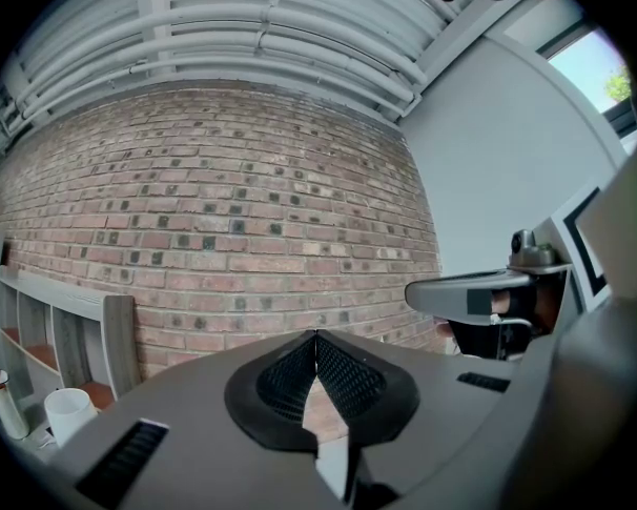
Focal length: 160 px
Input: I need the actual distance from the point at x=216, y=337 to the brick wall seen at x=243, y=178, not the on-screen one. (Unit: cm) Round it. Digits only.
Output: 52
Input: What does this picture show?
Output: A wide-angle view from a gripper with black ridged fingers, facing a brick wall with white pipes overhead, a shelf unit at left and another gripper-like device at right.
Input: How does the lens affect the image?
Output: Strong fisheye distortion, dark corners
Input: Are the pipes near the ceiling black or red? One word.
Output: White
